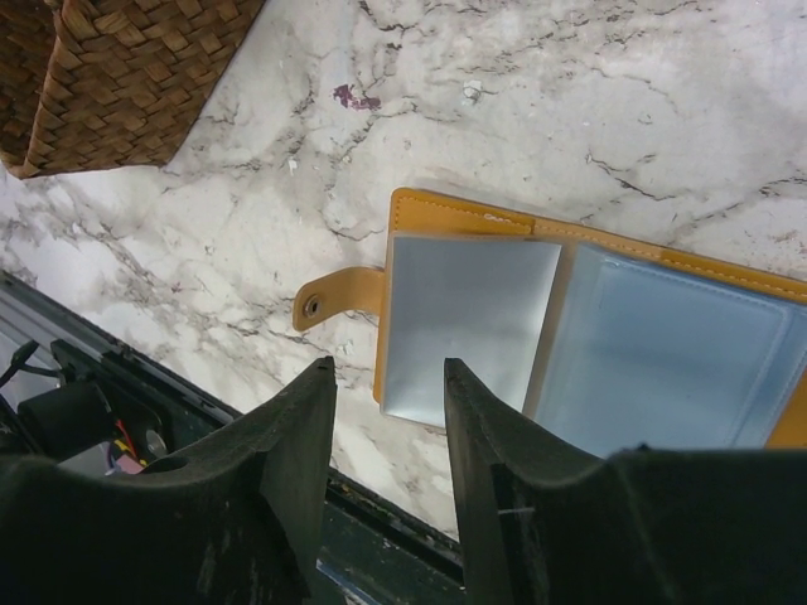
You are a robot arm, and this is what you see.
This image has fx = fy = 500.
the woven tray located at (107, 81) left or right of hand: left
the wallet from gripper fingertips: 7.9 cm
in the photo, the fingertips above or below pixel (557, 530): above
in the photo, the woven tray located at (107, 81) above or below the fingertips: above
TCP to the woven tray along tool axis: 12.8 cm
